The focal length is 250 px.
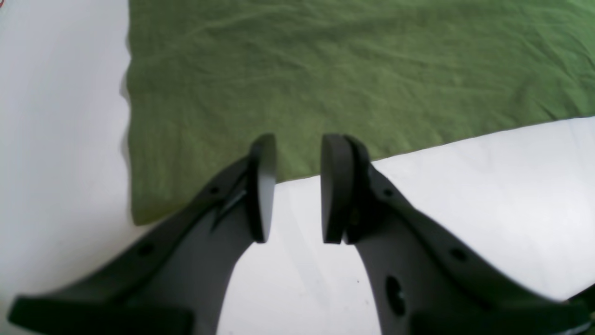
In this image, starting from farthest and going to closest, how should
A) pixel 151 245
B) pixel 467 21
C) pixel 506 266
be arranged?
pixel 467 21
pixel 506 266
pixel 151 245

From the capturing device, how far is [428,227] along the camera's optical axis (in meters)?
0.068

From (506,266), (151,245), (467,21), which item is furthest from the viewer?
(467,21)

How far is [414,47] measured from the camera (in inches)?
8.23

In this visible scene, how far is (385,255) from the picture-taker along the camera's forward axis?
0.262 feet

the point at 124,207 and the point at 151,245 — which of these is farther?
the point at 124,207

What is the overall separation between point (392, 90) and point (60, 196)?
265mm

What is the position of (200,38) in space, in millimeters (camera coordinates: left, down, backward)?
(91, -118, -226)

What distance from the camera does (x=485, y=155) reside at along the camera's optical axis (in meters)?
0.179

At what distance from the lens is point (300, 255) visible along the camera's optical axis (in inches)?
6.41

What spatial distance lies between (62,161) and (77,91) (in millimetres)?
65

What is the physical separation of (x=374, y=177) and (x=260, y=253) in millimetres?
105

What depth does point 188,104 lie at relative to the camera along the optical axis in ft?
0.668

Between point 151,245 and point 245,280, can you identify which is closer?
point 151,245

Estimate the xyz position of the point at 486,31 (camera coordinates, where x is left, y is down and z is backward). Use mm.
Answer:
(-155, -117, -211)

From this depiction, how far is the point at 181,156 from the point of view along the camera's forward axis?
0.189 meters

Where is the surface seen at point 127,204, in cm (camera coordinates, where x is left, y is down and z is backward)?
(12.5, 2.5, -18.0)

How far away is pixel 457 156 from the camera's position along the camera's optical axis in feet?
0.591

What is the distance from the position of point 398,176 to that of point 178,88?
0.189 m

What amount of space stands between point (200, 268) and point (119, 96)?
21.0 centimetres

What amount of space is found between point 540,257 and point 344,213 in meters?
0.156

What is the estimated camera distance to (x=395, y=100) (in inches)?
7.67

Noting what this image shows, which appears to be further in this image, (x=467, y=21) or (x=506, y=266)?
(x=467, y=21)
